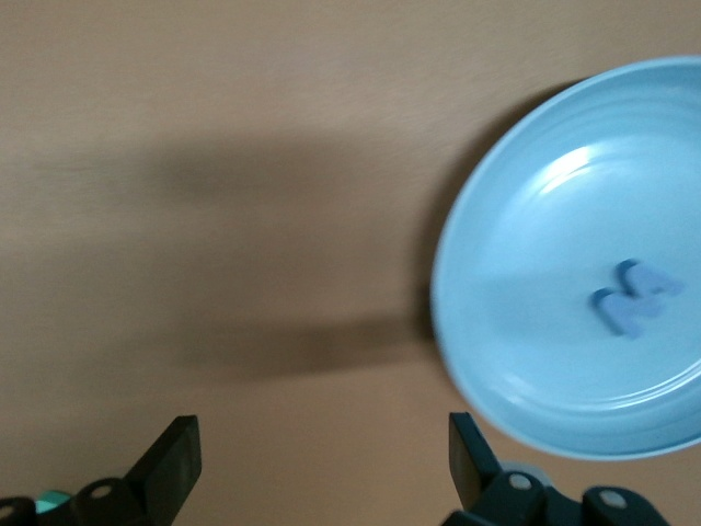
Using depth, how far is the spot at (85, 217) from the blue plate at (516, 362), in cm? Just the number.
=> 23.5
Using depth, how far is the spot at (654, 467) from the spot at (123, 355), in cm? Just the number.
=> 31.8
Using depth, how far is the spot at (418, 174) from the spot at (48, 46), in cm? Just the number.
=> 17.9
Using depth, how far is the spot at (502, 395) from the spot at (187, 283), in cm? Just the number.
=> 17.6
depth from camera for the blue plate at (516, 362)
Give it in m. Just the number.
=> 0.227
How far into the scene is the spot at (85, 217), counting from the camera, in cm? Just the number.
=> 21.1
